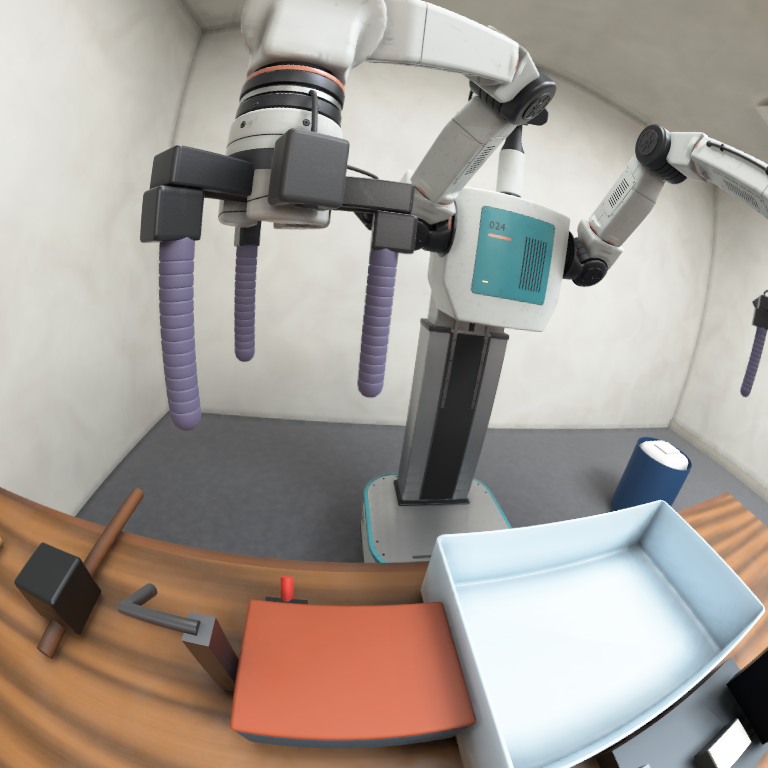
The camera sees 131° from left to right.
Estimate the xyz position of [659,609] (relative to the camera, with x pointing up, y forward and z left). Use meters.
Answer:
(-0.240, 0.211, -0.294)

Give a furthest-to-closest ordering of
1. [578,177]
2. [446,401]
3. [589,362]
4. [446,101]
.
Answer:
[589,362] → [578,177] → [446,101] → [446,401]

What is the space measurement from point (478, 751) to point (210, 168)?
334 millimetres

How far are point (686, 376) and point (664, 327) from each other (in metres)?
0.786

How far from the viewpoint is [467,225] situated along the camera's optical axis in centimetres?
63.5

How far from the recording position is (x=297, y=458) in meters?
1.733

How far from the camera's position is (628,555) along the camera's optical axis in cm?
29.5

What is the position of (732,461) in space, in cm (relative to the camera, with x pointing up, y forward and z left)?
(-70.2, 178.7, -315.6)

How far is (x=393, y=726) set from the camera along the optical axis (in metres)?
0.115

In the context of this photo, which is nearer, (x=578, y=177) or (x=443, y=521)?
(x=443, y=521)

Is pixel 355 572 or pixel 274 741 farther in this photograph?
pixel 355 572

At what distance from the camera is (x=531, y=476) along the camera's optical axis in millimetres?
1774

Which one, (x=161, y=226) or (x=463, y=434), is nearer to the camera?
(x=161, y=226)

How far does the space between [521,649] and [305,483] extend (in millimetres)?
1454

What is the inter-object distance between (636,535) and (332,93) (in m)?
0.515

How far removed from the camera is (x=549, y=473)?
5.940 ft

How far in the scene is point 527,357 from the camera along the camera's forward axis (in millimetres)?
2161

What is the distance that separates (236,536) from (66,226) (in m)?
1.460

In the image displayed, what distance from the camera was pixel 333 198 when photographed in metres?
0.136

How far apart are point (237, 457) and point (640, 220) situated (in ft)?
6.296

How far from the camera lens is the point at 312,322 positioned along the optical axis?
1.926 m

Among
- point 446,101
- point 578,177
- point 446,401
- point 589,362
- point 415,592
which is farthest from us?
point 589,362

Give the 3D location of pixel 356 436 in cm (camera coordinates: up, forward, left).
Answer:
(-32.2, 203.5, 16.9)
